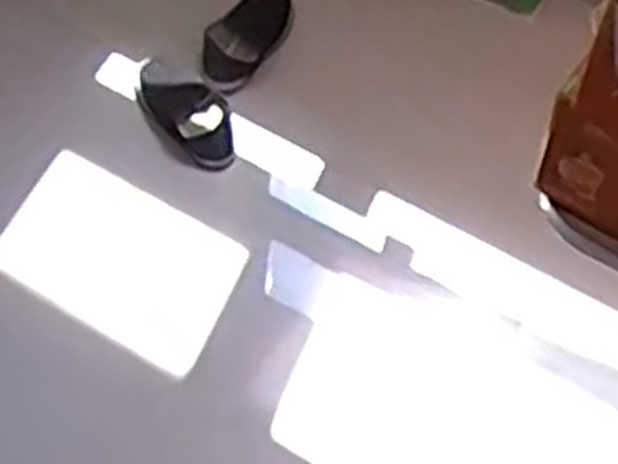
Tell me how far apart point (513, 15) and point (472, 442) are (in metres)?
0.784

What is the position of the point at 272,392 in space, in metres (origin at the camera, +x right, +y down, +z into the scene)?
(-0.052, 0.232, 1.638)

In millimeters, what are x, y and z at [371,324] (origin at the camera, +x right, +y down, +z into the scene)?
(94, 137, 1668)

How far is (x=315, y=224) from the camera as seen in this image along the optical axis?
288.8cm

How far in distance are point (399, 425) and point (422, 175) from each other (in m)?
0.511

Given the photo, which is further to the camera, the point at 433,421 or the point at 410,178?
the point at 410,178

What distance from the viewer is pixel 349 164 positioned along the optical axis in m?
1.956

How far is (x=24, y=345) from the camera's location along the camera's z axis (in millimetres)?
1801

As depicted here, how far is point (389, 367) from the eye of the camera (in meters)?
1.688

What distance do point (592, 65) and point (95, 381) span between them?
1.281m

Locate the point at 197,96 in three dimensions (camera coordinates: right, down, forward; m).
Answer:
(-0.178, -0.218, 1.771)

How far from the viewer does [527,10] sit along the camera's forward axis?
78.83 inches

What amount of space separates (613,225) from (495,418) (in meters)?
0.986

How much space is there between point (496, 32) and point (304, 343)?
2.397 ft

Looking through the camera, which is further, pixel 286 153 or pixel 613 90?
pixel 286 153

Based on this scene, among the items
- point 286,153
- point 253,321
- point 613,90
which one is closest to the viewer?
point 613,90

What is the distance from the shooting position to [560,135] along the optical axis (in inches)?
30.18

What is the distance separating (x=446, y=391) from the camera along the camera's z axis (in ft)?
5.635

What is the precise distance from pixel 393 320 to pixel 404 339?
0.037 m

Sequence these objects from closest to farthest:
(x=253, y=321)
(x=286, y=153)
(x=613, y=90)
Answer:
(x=613, y=90)
(x=253, y=321)
(x=286, y=153)

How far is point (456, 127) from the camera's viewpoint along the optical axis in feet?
6.593

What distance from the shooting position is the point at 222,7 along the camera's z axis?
6.889ft
